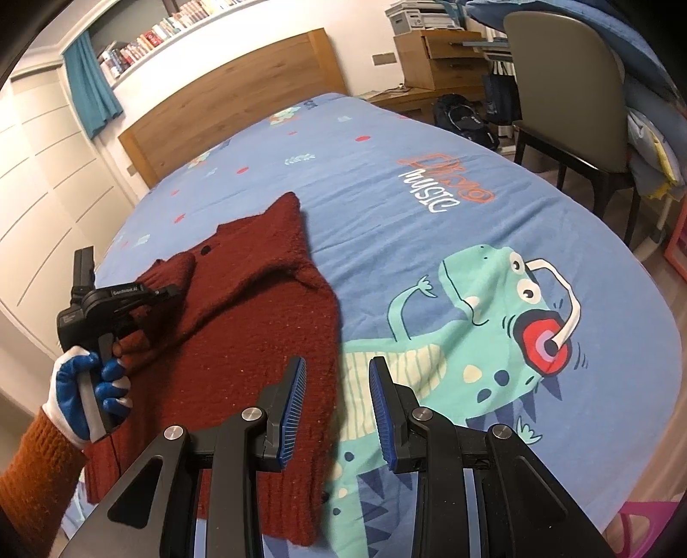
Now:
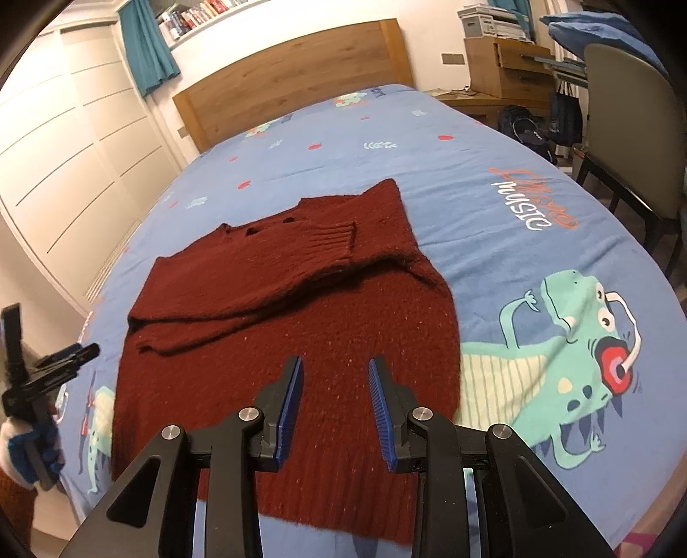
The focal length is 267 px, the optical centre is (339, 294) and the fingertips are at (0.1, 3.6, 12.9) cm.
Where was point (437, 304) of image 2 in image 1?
[318, 307]
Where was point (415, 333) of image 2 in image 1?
[294, 338]
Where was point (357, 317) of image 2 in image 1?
[247, 330]
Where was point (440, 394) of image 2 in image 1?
[312, 396]
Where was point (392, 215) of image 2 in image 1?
[284, 227]
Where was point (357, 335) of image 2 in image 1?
[247, 346]
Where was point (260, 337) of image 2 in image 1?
[177, 359]
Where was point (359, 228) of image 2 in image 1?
[256, 245]
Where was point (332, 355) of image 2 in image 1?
[228, 367]
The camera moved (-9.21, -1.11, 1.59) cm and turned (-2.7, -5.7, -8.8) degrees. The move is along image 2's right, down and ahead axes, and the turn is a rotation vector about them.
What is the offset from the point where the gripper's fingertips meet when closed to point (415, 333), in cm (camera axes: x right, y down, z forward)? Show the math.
Match in image 1: (294, 338)
Lens distortion: small
Without the rotation = (294, 338) rotated by (2.7, 5.7, 8.8) degrees = (316, 320)
Shift in x = 316 - 415 = -99 px
Pixels from centre = 316 - 339 = -23 px
Depth = (focal length × move right - pixels from centre × move ahead) / shift = (267 × (-9.21) - (-23) × 1.59) / (-99) = (-2459.07 - (-36.57)) / (-99) = -2422.5 / (-99) = 24.5 cm
Right of the camera ≈ 7.3 cm
Down from the camera ≈ 3.7 cm
Offset = (right, down, depth) - fingertips = (7.3, 3.7, 24.5) - (0.1, 3.6, 12.9) = (7.2, 0.1, 11.6) cm
Is that point where the fingertips would close? no
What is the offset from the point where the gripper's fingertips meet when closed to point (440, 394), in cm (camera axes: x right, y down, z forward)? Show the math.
Match in image 1: (312, 396)
Lens distortion: too large to triangulate
Depth ≈ 19.1 cm
Right of the camera ≈ 8.1 cm
Down from the camera ≈ 8.0 cm
Offset = (right, down, depth) - fingertips = (8.1, 8.0, 19.1) - (0.1, 3.6, 12.9) = (8.0, 4.4, 6.2) cm
Is that point where the fingertips would close? no
